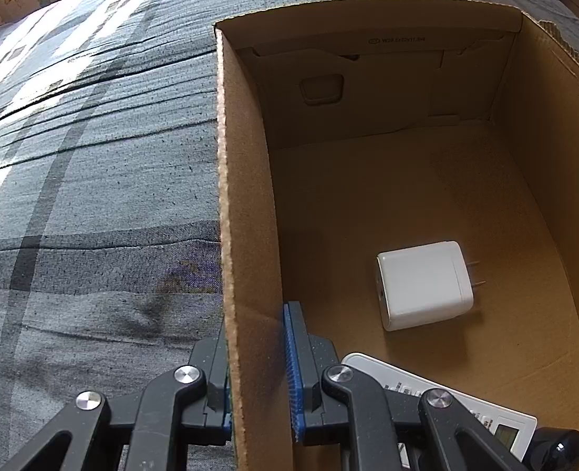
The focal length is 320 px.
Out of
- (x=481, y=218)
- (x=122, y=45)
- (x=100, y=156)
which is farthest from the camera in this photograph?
(x=122, y=45)

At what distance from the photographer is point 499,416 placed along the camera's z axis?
130 millimetres

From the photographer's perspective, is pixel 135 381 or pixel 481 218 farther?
pixel 481 218

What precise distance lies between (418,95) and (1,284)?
15.21 inches

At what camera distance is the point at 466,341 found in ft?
0.547

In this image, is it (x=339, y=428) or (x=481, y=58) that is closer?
(x=339, y=428)

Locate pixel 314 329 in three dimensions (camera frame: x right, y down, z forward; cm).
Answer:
(1.5, 5.4, 18.1)

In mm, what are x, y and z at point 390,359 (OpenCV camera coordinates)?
(58, 70, 169)

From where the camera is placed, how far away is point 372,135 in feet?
0.787

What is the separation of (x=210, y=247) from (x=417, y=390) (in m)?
0.153

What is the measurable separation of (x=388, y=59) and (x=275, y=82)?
0.251 ft

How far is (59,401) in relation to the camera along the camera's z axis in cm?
16.0

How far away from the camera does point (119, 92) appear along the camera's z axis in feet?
1.051

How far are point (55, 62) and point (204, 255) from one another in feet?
1.679

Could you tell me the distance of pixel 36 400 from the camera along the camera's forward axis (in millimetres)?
158

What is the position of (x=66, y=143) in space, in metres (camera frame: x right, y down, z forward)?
(-0.242, -0.101, 0.283)

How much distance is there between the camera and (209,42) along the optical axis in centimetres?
34.9

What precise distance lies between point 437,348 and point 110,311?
21.0 centimetres

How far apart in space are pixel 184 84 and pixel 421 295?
11.91 inches

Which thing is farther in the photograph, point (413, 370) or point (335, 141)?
point (335, 141)

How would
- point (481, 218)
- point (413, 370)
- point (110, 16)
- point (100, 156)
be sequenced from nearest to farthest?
point (413, 370), point (481, 218), point (100, 156), point (110, 16)

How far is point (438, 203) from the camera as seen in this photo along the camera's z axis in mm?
209

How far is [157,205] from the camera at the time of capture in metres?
0.232
